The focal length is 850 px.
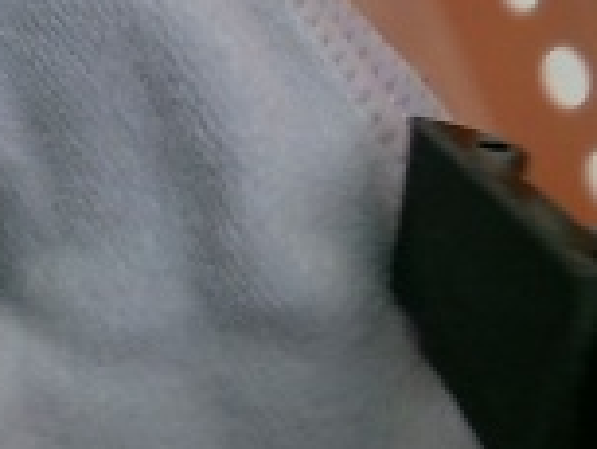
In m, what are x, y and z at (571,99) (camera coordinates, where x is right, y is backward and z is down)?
(0.038, -0.132, -0.018)

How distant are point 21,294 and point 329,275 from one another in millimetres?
39

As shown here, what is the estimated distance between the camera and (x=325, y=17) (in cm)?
11.9

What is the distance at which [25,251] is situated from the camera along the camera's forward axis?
0.352ft

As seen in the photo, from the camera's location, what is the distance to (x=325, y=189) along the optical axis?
0.374 ft

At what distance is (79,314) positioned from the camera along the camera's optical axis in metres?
0.11

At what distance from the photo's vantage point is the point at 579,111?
0.430 ft

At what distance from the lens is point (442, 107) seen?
13.2 cm

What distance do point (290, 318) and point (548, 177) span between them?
0.173 feet

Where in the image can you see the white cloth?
(165, 64)

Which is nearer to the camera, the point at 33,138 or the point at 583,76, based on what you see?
the point at 33,138

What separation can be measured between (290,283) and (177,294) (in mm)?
15

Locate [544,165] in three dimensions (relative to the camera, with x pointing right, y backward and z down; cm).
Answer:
(3.6, -14.0, -0.9)

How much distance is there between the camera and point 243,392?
0.11 meters

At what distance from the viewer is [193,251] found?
0.11 m
